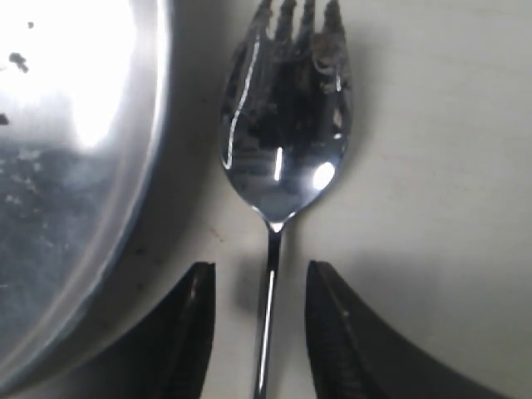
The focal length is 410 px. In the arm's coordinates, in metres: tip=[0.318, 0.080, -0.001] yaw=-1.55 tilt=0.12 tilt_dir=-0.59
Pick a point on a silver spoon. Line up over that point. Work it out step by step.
Silver spoon: pixel (285, 124)
Spot straight below the gripper: (259, 268)
Gap right in the picture ≈ 0.005 m
Gap up in the picture ≈ 0.049 m
Picture right, in the arm's axes = (cos(yaw), sin(yaw)) = (cos(-1.55), sin(-1.55)) = (0.021, -1.000)
Picture up, in the arm's axes = (-sin(yaw), cos(yaw)) = (1.000, 0.021)
Move = gap right · picture right + gap up · picture up = 0.005 · (0.021, -1.000) + 0.049 · (1.000, 0.021) = (0.049, -0.004) m
Target = tip + move = (0.318, 0.080) + (0.049, -0.004) = (0.367, 0.076) m
Distance to move = √(0.049² + (-0.004)²) = 0.049 m
Lined up already (within 0.02 m)? 0.049 ≥ 0.02, so no
